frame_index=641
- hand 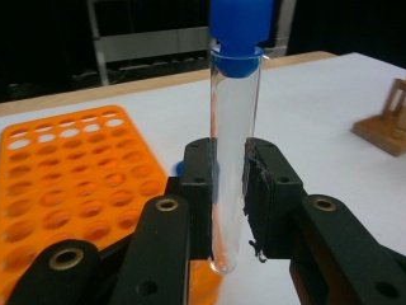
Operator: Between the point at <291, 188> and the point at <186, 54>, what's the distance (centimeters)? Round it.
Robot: 237
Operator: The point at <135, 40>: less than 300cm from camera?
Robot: Yep
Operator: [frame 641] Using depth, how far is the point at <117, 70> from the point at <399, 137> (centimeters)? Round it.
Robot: 211
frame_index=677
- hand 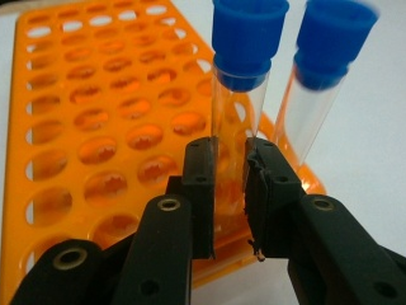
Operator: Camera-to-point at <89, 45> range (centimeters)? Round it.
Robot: 19
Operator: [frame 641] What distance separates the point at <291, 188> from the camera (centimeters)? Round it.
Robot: 7
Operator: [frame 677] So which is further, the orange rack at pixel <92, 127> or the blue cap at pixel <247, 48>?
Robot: orange rack
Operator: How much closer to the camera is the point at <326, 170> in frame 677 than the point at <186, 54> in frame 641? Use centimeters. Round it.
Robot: 211
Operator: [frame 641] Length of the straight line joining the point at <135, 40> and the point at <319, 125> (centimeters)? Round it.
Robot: 158
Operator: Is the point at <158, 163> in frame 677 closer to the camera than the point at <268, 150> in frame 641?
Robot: Nope
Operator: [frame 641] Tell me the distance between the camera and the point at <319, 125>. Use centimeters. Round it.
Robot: 39
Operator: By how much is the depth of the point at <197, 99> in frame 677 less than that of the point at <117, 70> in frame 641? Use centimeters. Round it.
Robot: 199
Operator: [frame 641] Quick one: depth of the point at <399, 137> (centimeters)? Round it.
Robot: 34
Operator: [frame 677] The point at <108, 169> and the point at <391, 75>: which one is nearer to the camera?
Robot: point at <108, 169>
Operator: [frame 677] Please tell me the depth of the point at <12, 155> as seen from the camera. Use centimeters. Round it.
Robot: 13
